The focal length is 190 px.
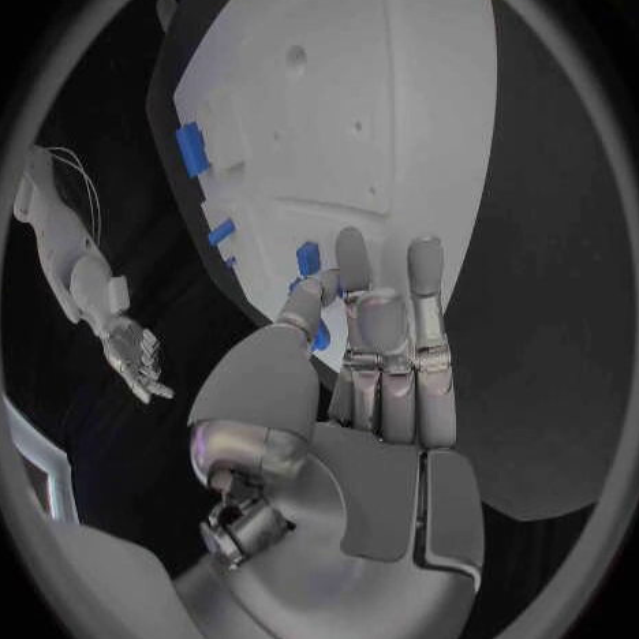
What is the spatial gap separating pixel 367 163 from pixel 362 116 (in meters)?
0.021

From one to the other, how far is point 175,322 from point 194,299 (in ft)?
0.671

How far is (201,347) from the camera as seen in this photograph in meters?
0.993

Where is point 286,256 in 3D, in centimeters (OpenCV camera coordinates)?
(-3.8, -5.9, 20.5)

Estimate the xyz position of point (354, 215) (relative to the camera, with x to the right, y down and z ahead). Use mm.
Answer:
(24, -58, 119)

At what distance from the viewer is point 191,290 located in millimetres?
1240

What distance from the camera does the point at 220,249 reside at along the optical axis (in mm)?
317

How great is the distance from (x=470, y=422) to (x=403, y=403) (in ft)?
0.544

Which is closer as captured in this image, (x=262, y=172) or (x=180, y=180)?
(x=262, y=172)

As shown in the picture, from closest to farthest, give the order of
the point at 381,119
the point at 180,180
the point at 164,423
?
the point at 381,119 → the point at 180,180 → the point at 164,423

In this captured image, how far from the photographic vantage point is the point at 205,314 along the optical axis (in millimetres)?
1135

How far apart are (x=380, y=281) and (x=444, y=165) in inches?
3.17

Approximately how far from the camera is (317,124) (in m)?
0.086

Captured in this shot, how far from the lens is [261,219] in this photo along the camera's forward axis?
19.4 centimetres

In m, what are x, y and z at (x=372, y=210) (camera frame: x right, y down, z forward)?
(0.032, -0.052, 0.101)

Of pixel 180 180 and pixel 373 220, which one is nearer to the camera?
pixel 373 220

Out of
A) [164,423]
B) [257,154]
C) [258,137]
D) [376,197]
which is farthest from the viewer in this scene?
[164,423]

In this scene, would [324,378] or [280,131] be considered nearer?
[280,131]

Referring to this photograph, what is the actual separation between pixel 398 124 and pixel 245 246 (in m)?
0.229

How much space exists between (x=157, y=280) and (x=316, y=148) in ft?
4.733

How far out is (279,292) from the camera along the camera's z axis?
279 mm

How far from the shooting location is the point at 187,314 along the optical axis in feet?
3.675

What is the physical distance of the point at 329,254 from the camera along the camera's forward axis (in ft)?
0.488
